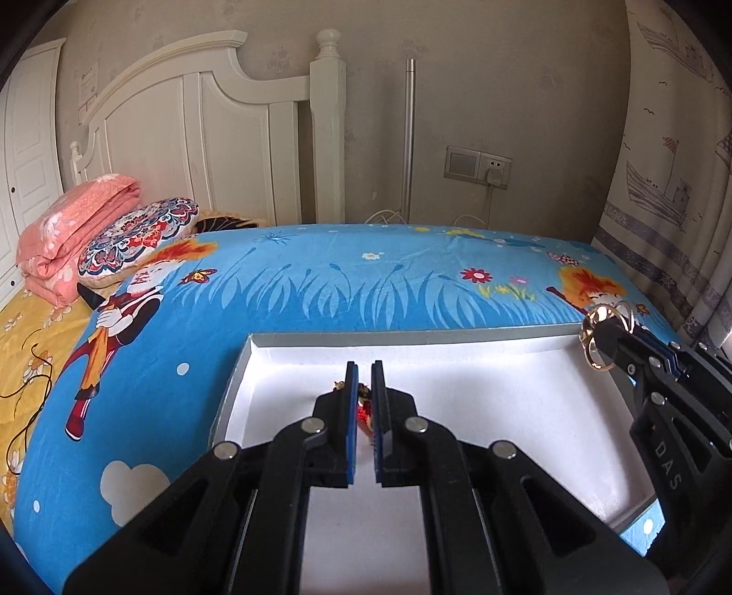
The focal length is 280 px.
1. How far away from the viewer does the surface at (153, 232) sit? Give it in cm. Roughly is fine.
47
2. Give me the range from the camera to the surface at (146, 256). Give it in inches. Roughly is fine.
18
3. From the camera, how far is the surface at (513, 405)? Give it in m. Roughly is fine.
0.17
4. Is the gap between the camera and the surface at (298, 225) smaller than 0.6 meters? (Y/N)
Y.
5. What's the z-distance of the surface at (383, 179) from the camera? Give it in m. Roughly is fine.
0.70
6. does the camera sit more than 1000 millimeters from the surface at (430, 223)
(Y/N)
N.
